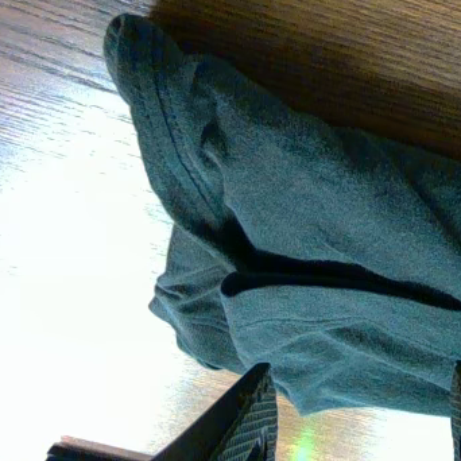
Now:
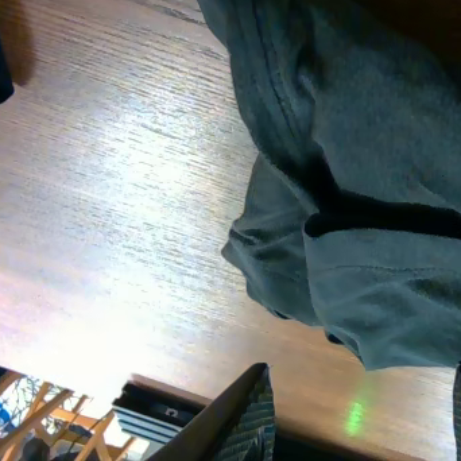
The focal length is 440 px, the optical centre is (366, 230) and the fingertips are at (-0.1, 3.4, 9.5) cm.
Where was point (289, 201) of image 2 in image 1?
[209, 259]
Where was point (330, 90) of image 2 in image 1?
[235, 164]
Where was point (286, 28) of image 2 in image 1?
[189, 110]
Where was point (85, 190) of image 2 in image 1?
[1, 250]
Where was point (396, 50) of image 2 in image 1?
[293, 128]
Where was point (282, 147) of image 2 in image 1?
[196, 212]
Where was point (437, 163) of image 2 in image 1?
[339, 225]
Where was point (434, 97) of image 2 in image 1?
[330, 170]
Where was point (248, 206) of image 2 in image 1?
[170, 264]
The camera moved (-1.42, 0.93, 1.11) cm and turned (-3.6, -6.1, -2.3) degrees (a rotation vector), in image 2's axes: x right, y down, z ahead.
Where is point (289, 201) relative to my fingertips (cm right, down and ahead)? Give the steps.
Same point in image 1: (209, 259)
Lens distortion: small
Corrected for the turn = (209, 259) rotated by (3.6, 6.1, 2.3) degrees = (260, 226)
Shift in x = 260 - 289 = -29 px
Pixels from centre = 260 - 366 = -106 px
Depth = (focal length * move right - pixels from centre * move ahead) / shift = (440 * (-1.42) - (-106) * 1.11) / (-29) = (-624.8 - (-117.66)) / (-29) = -507.14 / (-29) = 17.5 cm
Right of the camera = (x - centre x) * depth / focal length = (289 - 366) * 17.5 / 440 = -3.1 cm
Down from the camera = (y - centre y) * depth / focal length = (201 - 230) * 17.5 / 440 = -1.2 cm
From the fingertips = (right, down, depth) - fingertips = (-3.1, -1.2, 17.5) - (-0.1, 3.4, 9.5) = (-3.0, -4.6, 8.0) cm
Between the fingers? no
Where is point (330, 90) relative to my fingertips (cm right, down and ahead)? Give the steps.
Same point in image 1: (235, 164)
Lens distortion: small
Corrected for the turn = (235, 164) rotated by (3.6, 6.1, 2.3) degrees = (287, 133)
Shift in x = 287 - 330 = -43 px
Pixels from centre = 287 - 366 = -79 px
Depth = (focal length * move right - pixels from centre * move ahead) / shift = (440 * (-1.42) - (-79) * 1.11) / (-43) = (-624.8 - (-87.69)) / (-43) = -537.11 / (-43) = 12.5 cm
Right of the camera = (x - centre x) * depth / focal length = (330 - 366) * 12.5 / 440 = -1.0 cm
Down from the camera = (y - centre y) * depth / focal length = (90 - 230) * 12.5 / 440 = -4.0 cm
From the fingertips = (right, down, depth) - fingertips = (-1.0, -4.0, 12.5) - (-0.1, 3.4, 9.5) = (-0.9, -7.4, 3.0) cm
Between the fingers? no
